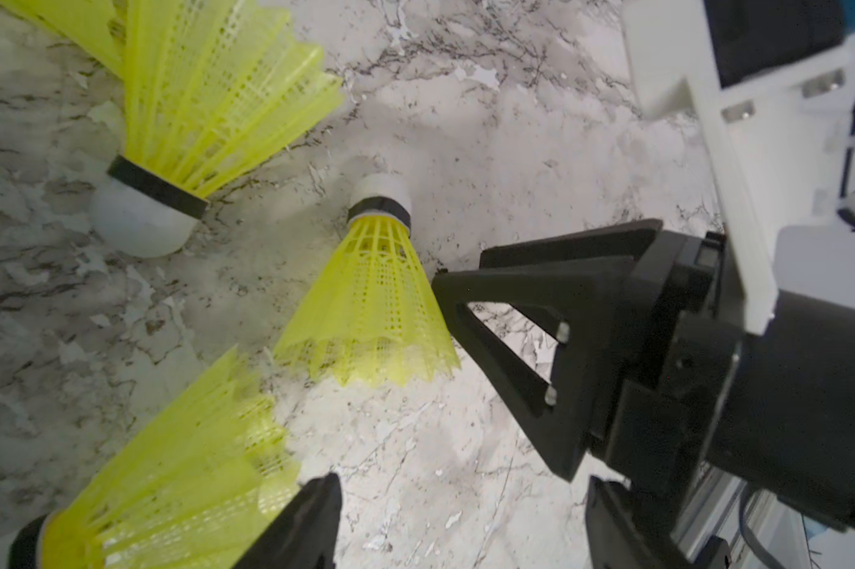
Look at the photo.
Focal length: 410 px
Along the gripper's forward direction, how far do the fingertips have left to the neon yellow shuttlecock at (229, 89)?
around 70 mm
Operator question: how far should I jog the arm left/right and up/down to center on the neon yellow shuttlecock at (229, 89)?
left 70 mm / up 76 mm
